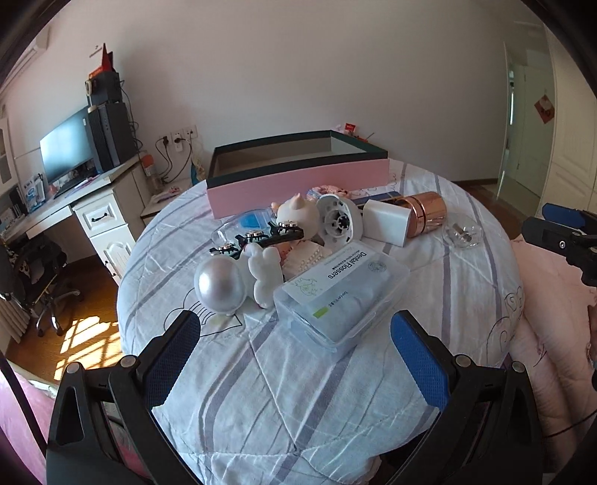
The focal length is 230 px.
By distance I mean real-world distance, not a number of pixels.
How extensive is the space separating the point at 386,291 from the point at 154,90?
159.6 cm

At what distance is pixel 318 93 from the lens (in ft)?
4.206

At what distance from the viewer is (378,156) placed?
1.070 feet

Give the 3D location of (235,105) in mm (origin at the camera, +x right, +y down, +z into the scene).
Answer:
(-363, -873, 1210)

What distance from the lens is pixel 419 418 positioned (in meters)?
0.093

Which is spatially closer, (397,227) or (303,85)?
(397,227)

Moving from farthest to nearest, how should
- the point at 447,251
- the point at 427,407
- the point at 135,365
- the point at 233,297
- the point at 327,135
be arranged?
1. the point at 327,135
2. the point at 447,251
3. the point at 233,297
4. the point at 427,407
5. the point at 135,365

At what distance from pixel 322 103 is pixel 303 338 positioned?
5.146 feet

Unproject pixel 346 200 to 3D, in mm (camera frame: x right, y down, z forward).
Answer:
(52, -45, 222)

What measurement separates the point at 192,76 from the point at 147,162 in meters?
0.602

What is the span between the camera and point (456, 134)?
166.5 cm

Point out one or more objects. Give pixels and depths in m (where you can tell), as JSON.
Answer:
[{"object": "black hair clip", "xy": [261, 238], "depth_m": 0.190}, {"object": "desk", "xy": [75, 201]}, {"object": "silver egg", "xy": [220, 285], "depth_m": 0.160}, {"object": "pig toy", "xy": [298, 212], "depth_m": 0.202}, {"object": "clear dental flosser case", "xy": [341, 294]}, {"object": "white charger", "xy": [386, 221], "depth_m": 0.224}]

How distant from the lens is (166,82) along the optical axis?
981mm

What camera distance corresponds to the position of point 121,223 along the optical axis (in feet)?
2.927

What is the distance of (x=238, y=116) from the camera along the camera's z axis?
1257 millimetres

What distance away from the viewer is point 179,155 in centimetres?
126.7

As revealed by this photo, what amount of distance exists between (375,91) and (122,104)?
67.20 inches

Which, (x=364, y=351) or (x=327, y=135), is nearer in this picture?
(x=364, y=351)
